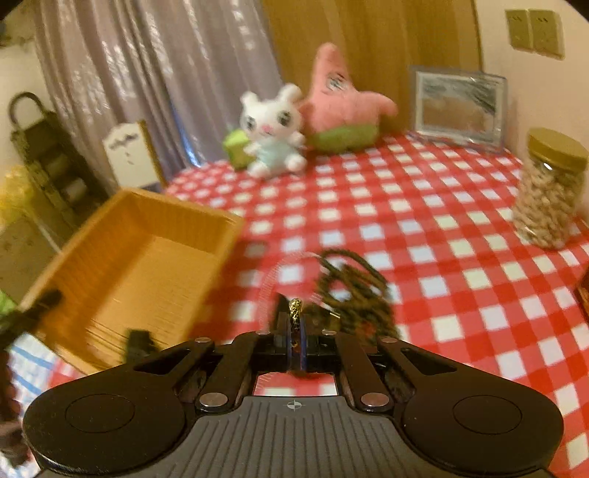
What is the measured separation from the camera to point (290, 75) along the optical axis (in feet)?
1.852

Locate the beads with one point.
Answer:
[349,294]

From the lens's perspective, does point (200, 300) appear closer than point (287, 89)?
Yes

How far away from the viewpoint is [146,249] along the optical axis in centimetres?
39.6

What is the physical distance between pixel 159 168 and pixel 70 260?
131.9 cm

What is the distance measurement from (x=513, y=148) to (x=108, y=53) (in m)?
2.089

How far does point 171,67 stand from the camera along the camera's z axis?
122.5 centimetres

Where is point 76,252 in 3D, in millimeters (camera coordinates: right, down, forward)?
(-296, -3, 289)

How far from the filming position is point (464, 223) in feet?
1.100

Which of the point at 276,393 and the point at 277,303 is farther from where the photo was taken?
the point at 277,303

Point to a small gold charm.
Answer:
[295,307]

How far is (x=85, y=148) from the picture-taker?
5.312ft

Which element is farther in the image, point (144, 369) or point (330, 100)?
point (330, 100)

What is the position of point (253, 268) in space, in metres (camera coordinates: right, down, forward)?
(-0.055, 0.019, 0.374)

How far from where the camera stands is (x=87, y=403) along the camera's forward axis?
1.74 inches

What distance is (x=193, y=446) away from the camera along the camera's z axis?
41 mm

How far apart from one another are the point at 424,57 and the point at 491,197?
1.316ft

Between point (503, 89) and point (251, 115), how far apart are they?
539mm

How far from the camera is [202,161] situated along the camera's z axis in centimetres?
163.9
